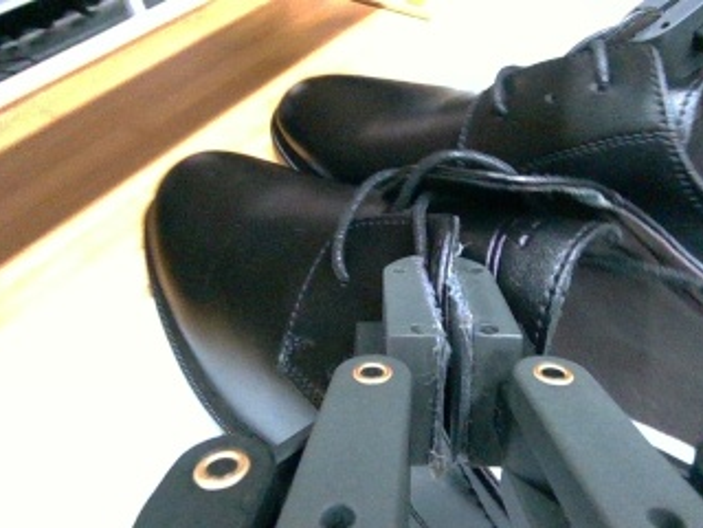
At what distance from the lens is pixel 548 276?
9.0 cm

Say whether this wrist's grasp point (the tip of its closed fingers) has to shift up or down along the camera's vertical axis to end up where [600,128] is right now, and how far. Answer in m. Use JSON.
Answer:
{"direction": "up", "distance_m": 0.042}

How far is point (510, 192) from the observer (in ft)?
0.357

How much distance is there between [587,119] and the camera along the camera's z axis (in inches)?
4.83

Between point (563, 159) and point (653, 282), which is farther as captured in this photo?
point (563, 159)

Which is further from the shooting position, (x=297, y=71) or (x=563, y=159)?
(x=297, y=71)

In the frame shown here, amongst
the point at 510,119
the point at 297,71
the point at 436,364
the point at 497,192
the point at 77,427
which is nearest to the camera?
the point at 436,364

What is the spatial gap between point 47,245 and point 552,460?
276 millimetres

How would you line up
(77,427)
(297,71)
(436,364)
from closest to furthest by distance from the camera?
1. (436,364)
2. (77,427)
3. (297,71)

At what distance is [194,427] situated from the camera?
194 millimetres

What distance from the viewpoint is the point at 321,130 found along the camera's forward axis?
23.1 centimetres

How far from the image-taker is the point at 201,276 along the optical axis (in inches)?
7.06

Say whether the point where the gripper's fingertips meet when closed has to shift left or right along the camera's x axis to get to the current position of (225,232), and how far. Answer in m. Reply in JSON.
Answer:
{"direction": "left", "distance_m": 0.066}

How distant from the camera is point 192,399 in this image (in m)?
0.201

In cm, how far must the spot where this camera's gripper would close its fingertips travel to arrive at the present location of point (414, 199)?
2.7

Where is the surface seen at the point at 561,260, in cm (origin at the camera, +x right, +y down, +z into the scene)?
(4.1, -0.1, 9.0)

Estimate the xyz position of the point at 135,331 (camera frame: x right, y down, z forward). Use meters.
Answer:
(-0.098, 0.030, 0.223)

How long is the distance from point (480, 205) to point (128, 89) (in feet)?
1.038

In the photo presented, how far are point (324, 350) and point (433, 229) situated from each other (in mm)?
40

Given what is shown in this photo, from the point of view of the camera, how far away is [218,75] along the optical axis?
34.7cm

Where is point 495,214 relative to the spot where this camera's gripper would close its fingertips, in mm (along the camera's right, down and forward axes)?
(15, -18, 0)

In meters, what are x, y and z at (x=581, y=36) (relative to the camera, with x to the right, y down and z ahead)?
(0.174, -0.173, 0.345)

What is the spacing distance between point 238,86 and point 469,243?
0.278 meters

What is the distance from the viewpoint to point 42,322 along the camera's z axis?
0.755 feet

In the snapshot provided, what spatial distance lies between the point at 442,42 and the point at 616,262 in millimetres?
304

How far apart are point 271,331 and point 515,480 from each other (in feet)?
0.275

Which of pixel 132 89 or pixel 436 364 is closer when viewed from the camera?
pixel 436 364
